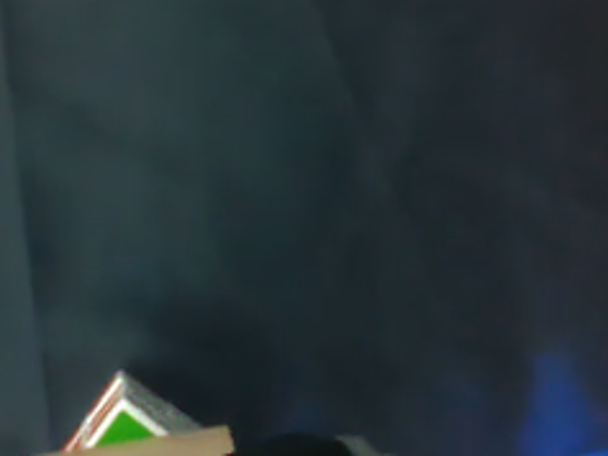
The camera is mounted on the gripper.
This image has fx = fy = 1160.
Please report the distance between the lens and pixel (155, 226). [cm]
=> 38.0
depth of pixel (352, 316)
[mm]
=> 389
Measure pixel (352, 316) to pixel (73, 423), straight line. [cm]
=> 9.8
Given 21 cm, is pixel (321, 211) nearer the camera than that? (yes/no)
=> No
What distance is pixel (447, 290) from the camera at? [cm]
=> 39.3
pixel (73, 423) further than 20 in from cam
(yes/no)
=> No
